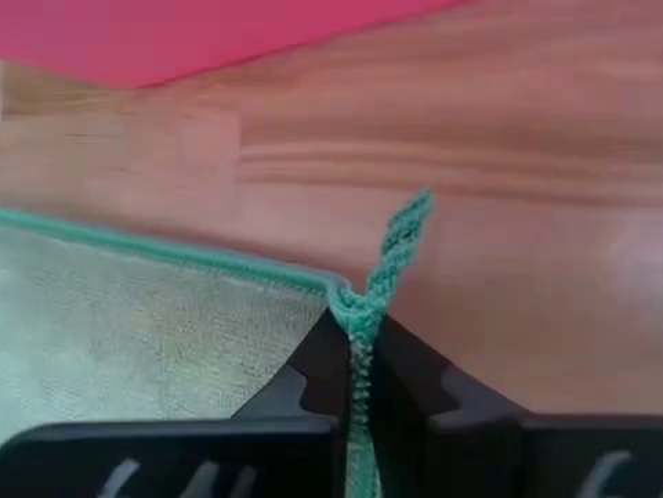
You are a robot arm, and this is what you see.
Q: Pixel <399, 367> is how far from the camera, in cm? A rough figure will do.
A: 7
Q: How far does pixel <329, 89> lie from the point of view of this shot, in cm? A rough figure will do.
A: 13
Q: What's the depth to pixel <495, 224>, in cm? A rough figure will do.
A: 11
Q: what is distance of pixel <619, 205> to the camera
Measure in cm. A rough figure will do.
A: 10
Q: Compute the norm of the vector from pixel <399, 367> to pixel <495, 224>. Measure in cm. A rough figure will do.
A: 5
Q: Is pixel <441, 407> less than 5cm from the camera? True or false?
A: false
